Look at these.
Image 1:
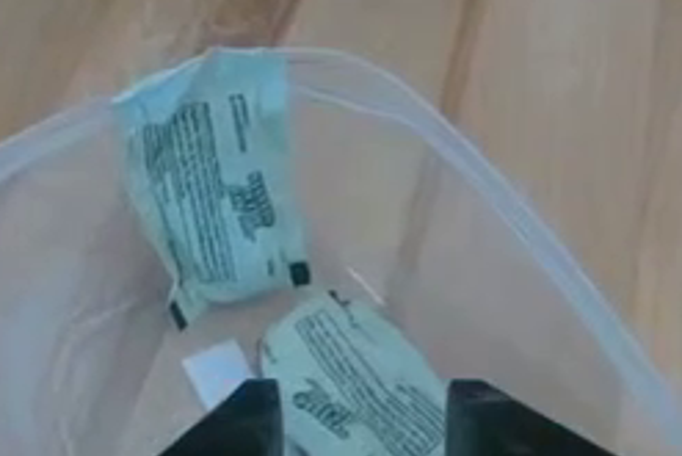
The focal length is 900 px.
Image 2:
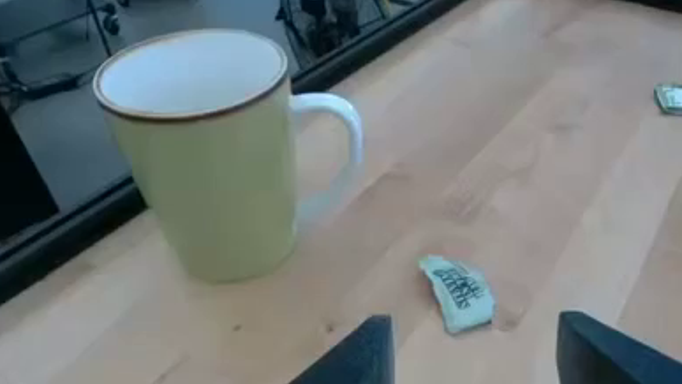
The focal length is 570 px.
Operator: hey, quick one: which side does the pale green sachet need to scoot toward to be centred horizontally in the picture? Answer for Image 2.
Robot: left
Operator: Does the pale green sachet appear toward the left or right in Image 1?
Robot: left
